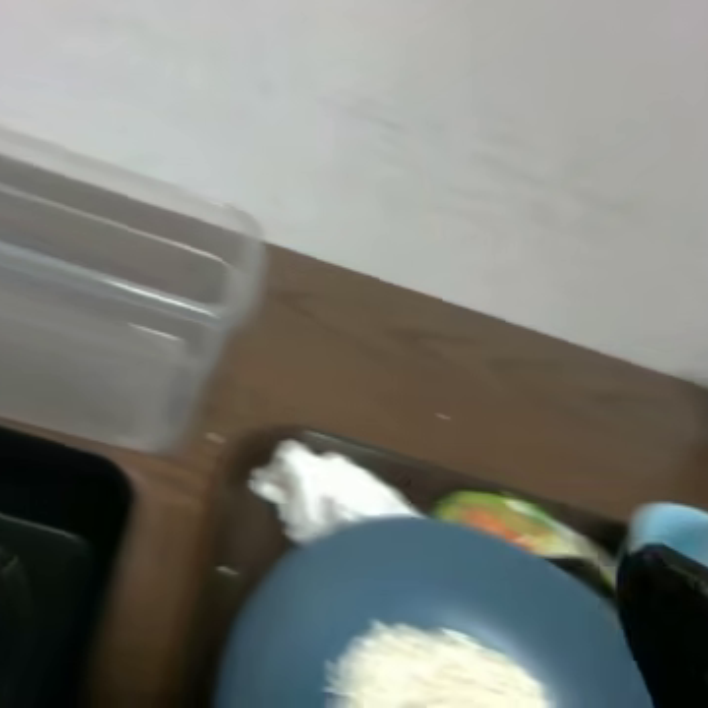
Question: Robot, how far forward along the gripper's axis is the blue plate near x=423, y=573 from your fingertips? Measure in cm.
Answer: 13.8 centimeters

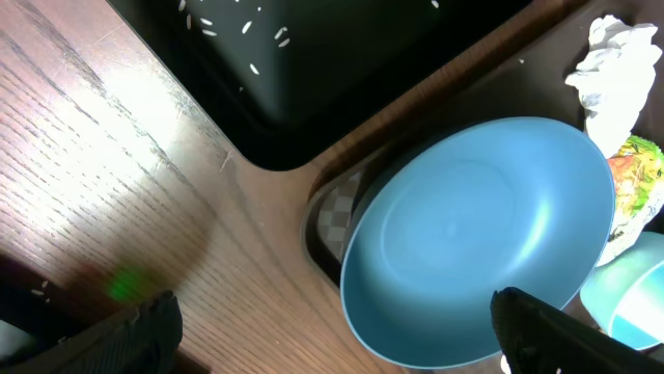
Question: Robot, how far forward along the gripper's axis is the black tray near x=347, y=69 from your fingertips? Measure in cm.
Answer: 14.2 centimeters

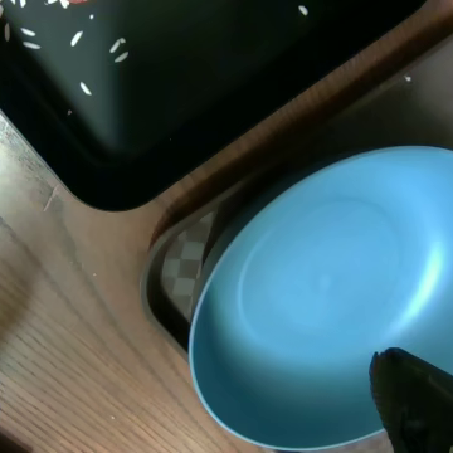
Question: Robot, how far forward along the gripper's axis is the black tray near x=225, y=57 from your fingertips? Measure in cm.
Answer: 14.7 centimeters

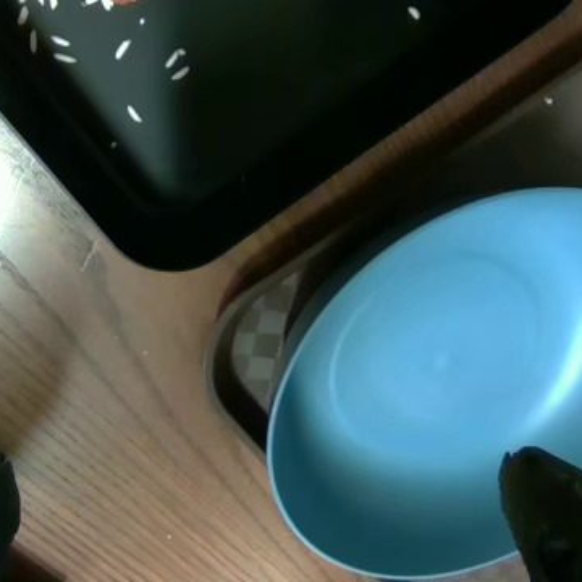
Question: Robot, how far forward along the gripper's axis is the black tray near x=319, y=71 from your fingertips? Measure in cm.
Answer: 14.7 centimeters

